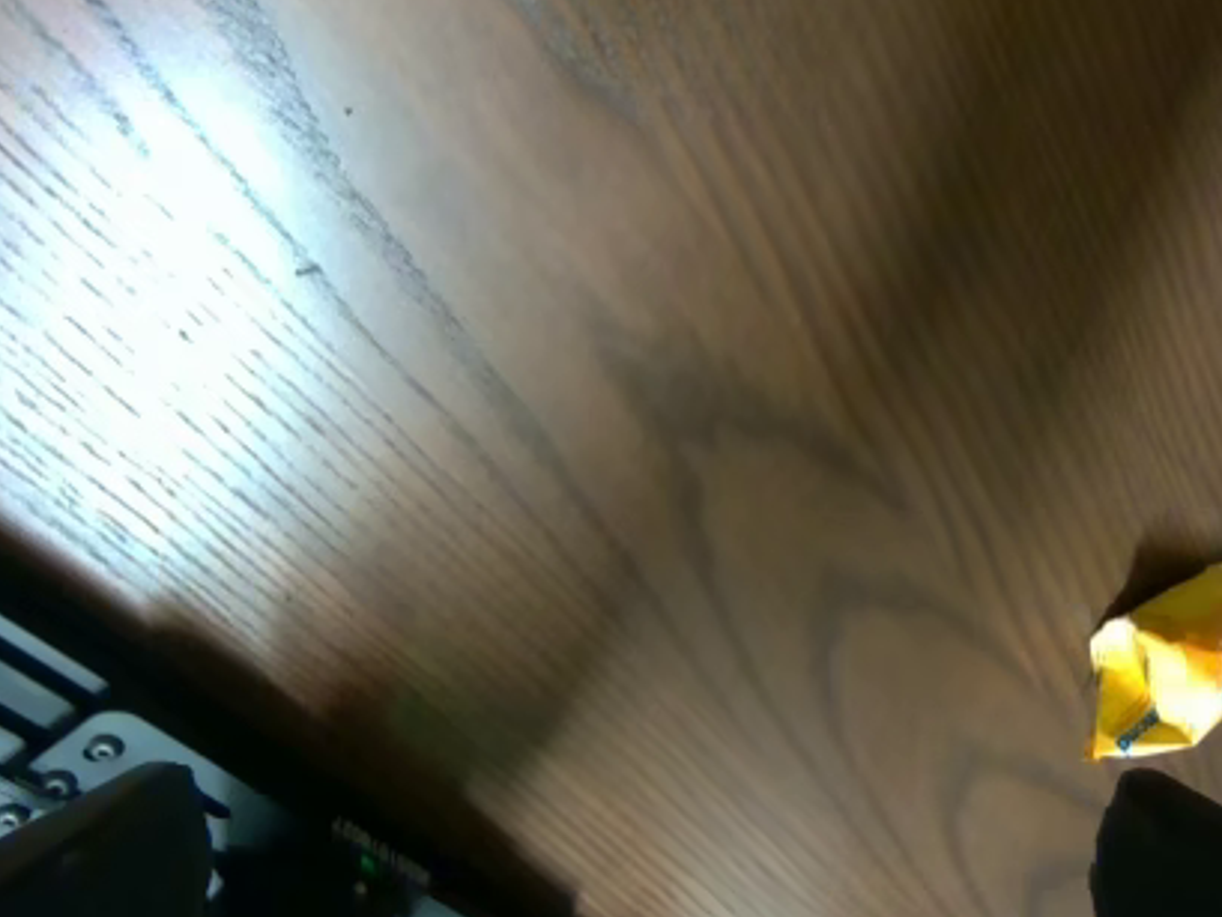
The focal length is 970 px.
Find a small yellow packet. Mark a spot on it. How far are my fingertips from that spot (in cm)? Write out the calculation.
Where the fingertips would meet: pixel (634, 818), depth: about 9.5 cm
Small yellow packet: pixel (1178, 652), depth: about 31.7 cm
Ahead = object depth - fingertip depth = 31.7 - 9.5 = 22.2 cm
Right of the fingertips: about 17.7 cm
Down from the fingertips: about 2.5 cm
Total distance = sqrt(ahead^2 + right^2 + down^2) = sqrt(22.2^2 + 17.7^2 + 2.5^2) = 28.5 cm
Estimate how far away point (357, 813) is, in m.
0.318
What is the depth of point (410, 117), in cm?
22.4
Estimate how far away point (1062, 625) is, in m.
0.344
